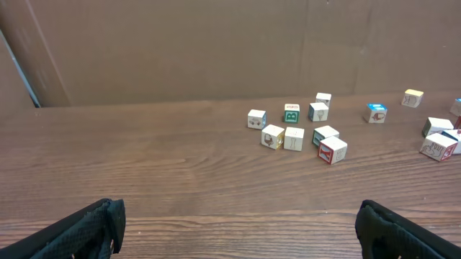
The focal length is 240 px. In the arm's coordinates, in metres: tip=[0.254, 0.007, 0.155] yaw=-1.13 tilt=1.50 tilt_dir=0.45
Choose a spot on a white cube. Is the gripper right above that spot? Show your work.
White cube: at (439, 144)
Spot straight below the gripper: below the picture
Offset right in the picture ≈ 0.314 m
Offset up in the picture ≈ 0.231 m
Picture right, in the arm's axes = (cos(yaw), sin(yaw)) = (cos(-1.13), sin(-1.13)) = (0.427, -0.904)
Picture up, in the arm's axes = (-sin(yaw), cos(yaw)) = (0.904, 0.427)
Move = offset right * picture right + offset up * picture up = 0.314 * (0.427, -0.904) + 0.231 * (0.904, 0.427) = (0.343, -0.185) m
Target = tip + move = (0.254, 0.007) + (0.343, -0.185) = (0.597, -0.178) m
Distance to move = sqrt(0.343^2 + (-0.185)^2) = 0.390 m
Lined up (within 0.02 m)? 0.390 >= 0.02, so no
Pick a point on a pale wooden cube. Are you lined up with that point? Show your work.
Pale wooden cube: at (333, 147)
Spot straight below the gripper: below the picture
Offset right in the picture ≈ 0.153 m
Offset up in the picture ≈ 0.234 m
Picture right, in the arm's axes = (cos(yaw), sin(yaw)) = (cos(-1.13), sin(-1.13)) = (0.427, -0.904)
Picture up, in the arm's axes = (-sin(yaw), cos(yaw)) = (0.904, 0.427)
Move = offset right * picture right + offset up * picture up = 0.153 * (0.427, -0.904) + 0.234 * (0.904, 0.427) = (0.277, -0.038) m
Target = tip + move = (0.254, 0.007) + (0.277, -0.038) = (0.531, -0.031) m
Distance to move = sqrt(0.277^2 + (-0.038)^2) = 0.280 m
Lined up (within 0.02 m)? 0.280 >= 0.02, so no
